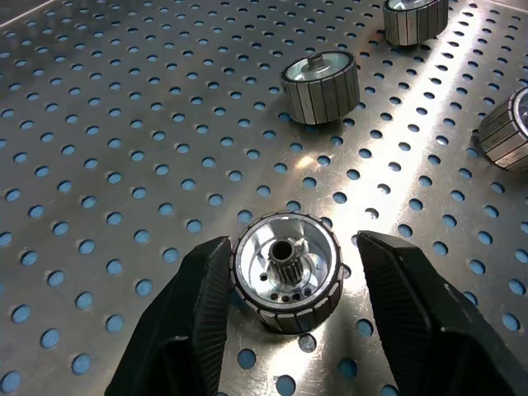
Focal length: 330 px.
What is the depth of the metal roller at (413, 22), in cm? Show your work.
Physical size ≈ 3.8 cm
Edges: (384, 22), (446, 22)
Size in pixels = 446 - 384 = 62 px
Distance from the camera = focal length · physical size / size in pixels = 330 · 3.8 / 62 = 20.2 cm
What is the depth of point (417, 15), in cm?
19.5
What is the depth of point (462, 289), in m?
0.126
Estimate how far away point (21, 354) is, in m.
0.118
